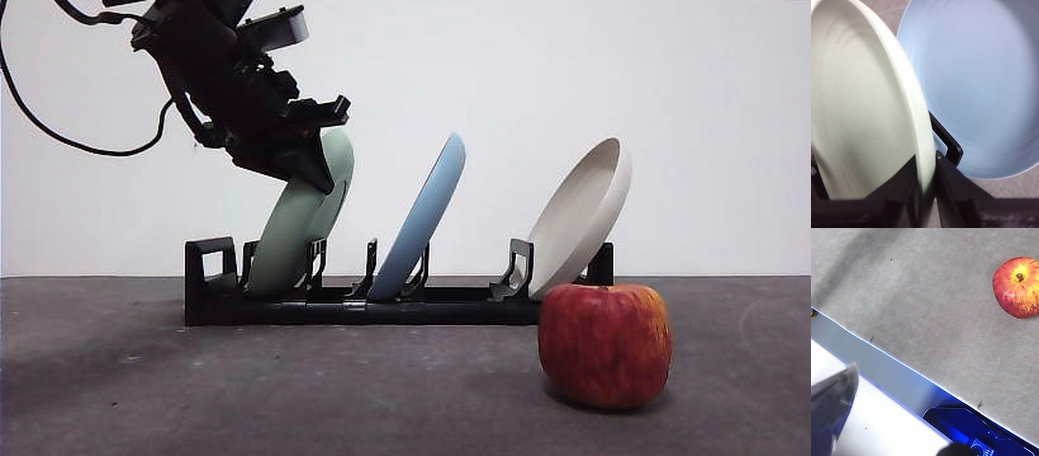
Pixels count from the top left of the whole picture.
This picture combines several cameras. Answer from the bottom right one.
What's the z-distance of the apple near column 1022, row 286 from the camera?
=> 31.2 cm or so.
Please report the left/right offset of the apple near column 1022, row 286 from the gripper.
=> About 8.2 cm right.
